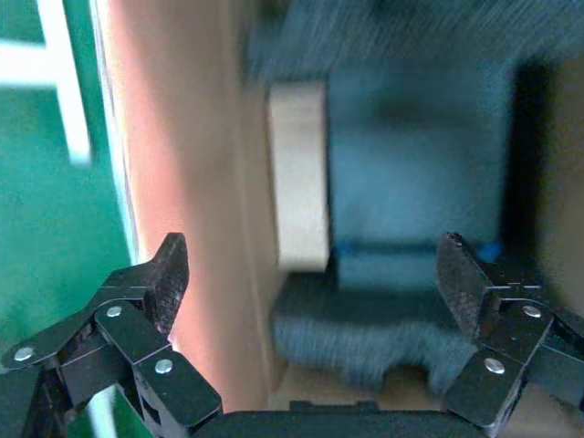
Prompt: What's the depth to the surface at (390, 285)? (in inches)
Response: It's roughly 17.3 in from the lens.

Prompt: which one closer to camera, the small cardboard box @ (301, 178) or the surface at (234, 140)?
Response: The surface at (234, 140) is closer to the camera.

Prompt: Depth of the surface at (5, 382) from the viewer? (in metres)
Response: Maybe 0.080 m.

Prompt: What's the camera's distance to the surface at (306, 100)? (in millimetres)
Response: About 383 mm from the camera.

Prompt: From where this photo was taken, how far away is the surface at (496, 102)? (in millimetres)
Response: Estimated at 382 mm.

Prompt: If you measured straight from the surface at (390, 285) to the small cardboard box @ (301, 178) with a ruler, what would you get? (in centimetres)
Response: Best guess: 15.3 cm.

